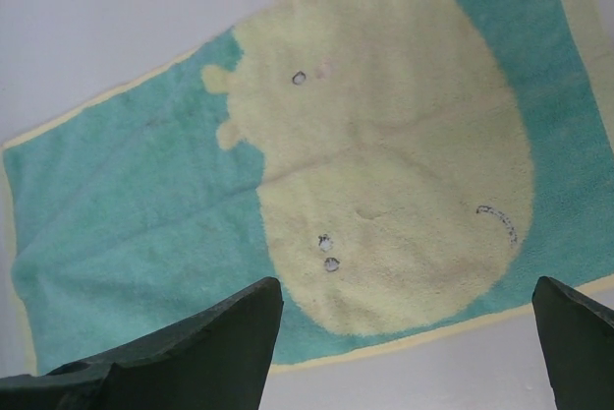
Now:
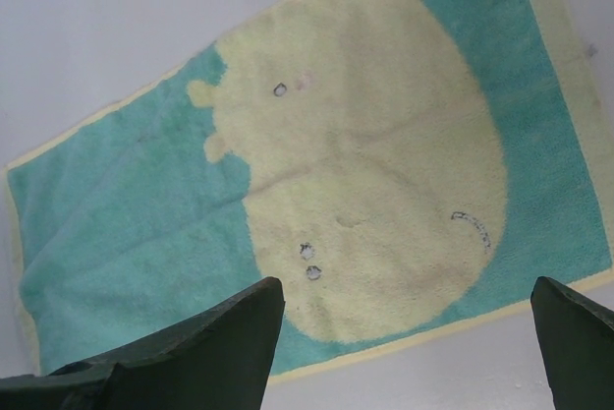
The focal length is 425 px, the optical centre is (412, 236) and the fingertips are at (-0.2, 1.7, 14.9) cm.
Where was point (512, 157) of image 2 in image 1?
[539, 152]
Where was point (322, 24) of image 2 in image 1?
[345, 13]
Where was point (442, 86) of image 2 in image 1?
[468, 78]
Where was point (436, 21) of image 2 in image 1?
[464, 13]
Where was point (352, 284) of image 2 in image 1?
[370, 277]
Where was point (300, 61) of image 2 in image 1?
[321, 49]
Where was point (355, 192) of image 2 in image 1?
[376, 183]
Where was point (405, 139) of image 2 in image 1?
[429, 131]
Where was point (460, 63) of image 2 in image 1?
[487, 56]
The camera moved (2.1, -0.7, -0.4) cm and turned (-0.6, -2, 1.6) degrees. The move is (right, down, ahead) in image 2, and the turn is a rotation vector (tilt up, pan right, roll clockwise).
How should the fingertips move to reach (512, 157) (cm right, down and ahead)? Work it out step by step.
In image 1: (539, 152)
Lens distortion: small
Corrected for the turn = (539, 152) rotated by (0.6, 2, -1.6) degrees = (553, 143)
Disparity in x = 553 - 512 = 41 px
Pixels from centre = 553 - 412 = 141 px
Depth = (focal length * move right - pixels from centre * move ahead) / disparity = (425 * 2.1 - 141 * (-0.4)) / 41 = (892.5 - (-56.4)) / 41 = 948.9 / 41 = 23.1 cm
Right of the camera = (x - centre x) * depth / focal length = (512 - 412) * 23.1 / 425 = 5.4 cm
Down from the camera = (y - centre y) * depth / focal length = (157 - 236) * 23.1 / 425 = -4.3 cm
From the fingertips = (right, down, depth) - fingertips = (5.4, -4.3, 23.1) - (-0.2, 1.7, 14.9) = (5.6, -6.0, 8.2) cm
Between the fingers? no
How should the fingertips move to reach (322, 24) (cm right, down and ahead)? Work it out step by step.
In image 1: (345, 13)
Lens distortion: small
Corrected for the turn = (345, 13) rotated by (0.6, 2, -1.6) degrees = (354, 10)
Disparity in x = 354 - 322 = 32 px
Pixels from centre = 354 - 412 = -58 px
Depth = (focal length * move right - pixels from centre * move ahead) / disparity = (425 * 2.1 - (-58) * (-0.4)) / 32 = (892.5 - 23.2) / 32 = 869.3 / 32 = 27.2 cm
Right of the camera = (x - centre x) * depth / focal length = (322 - 412) * 27.2 / 425 = -5.8 cm
Down from the camera = (y - centre y) * depth / focal length = (24 - 236) * 27.2 / 425 = -13.6 cm
From the fingertips = (right, down, depth) - fingertips = (-5.8, -13.6, 27.2) - (-0.2, 1.7, 14.9) = (-5.6, -15.3, 12.3) cm
Between the fingers? no
